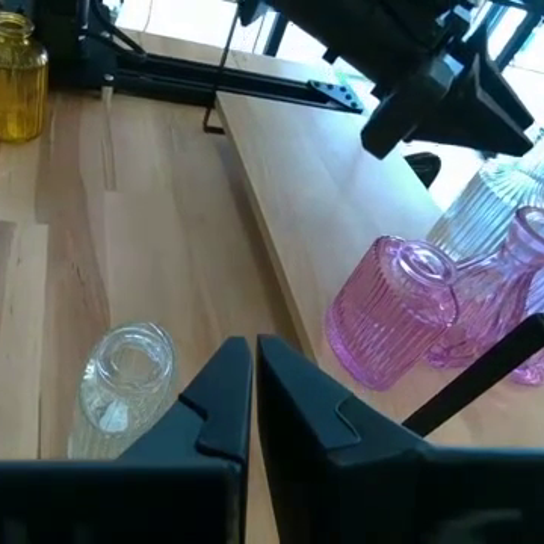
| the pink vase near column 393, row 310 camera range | 26.5 cm. |
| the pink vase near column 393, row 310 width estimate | 6.1 cm. |
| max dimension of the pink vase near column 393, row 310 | 8.7 cm. |
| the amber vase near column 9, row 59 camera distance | 39.3 cm. |
